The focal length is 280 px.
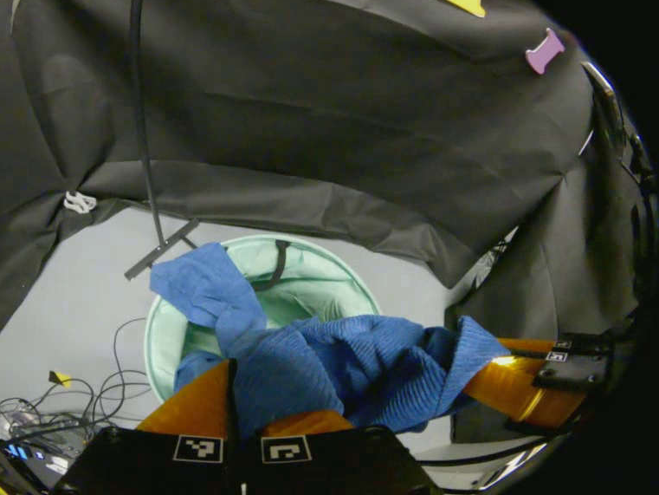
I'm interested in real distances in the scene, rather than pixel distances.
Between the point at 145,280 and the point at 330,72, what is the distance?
0.80 metres

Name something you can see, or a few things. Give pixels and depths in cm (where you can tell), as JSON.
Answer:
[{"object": "blue garment", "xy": [335, 364]}, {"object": "pale green laundry hamper", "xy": [322, 276]}, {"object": "black stand", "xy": [139, 100]}, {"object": "grey floor", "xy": [84, 308], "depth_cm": 55.5}]

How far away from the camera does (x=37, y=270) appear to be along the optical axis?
0.50 m

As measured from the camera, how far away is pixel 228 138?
0.59 metres

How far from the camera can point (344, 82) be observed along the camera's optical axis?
50.3 centimetres

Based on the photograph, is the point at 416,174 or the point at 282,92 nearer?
the point at 282,92

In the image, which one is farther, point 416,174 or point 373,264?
point 373,264

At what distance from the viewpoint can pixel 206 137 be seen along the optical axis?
57.8cm

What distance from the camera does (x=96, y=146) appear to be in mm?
506

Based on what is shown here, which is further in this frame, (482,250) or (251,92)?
(482,250)

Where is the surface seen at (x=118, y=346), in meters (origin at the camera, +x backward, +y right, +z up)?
(-0.562, -0.567, -0.330)

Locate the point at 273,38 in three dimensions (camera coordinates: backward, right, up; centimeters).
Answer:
(-38.9, -6.7, 46.2)

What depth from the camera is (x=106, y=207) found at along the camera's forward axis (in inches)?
25.51

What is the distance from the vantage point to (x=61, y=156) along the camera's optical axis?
472 mm

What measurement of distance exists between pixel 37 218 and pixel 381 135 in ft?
3.40

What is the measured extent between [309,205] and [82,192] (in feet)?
2.38

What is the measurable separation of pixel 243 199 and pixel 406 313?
0.74m

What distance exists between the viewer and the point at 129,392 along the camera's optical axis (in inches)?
20.49
